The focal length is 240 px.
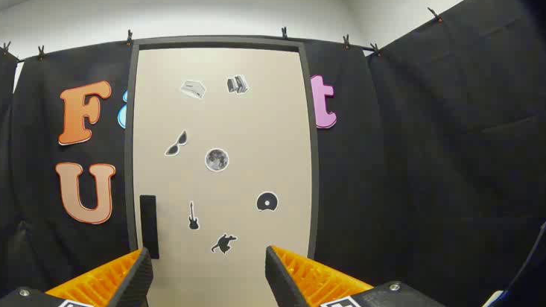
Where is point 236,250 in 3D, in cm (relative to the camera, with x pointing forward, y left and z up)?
(43.5, 6.1, -21.6)

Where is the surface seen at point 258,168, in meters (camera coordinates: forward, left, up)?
(0.456, 0.027, -0.031)

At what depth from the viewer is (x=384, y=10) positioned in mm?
1263

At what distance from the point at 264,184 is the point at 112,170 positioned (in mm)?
710

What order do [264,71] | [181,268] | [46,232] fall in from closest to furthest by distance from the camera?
[181,268]
[264,71]
[46,232]

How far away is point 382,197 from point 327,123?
53.7 centimetres

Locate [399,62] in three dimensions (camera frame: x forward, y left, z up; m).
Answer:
(1.057, -0.688, 0.514)

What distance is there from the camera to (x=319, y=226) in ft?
3.658

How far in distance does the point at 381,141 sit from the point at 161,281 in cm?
120.5

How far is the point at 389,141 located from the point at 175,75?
1087 millimetres

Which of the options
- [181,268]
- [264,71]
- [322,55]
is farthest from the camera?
[322,55]

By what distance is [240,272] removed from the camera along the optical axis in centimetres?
43.6

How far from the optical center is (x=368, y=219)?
3.838ft

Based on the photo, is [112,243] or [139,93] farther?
[112,243]

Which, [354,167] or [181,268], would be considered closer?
[181,268]

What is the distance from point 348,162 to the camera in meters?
1.178

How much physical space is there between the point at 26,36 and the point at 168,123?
159.4 centimetres

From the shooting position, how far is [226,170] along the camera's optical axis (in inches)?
17.31

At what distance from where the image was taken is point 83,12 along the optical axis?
90.4cm

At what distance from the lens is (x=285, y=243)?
18.22 inches

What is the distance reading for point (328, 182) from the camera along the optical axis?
1.143 metres

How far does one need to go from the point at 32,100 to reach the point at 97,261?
0.950 m
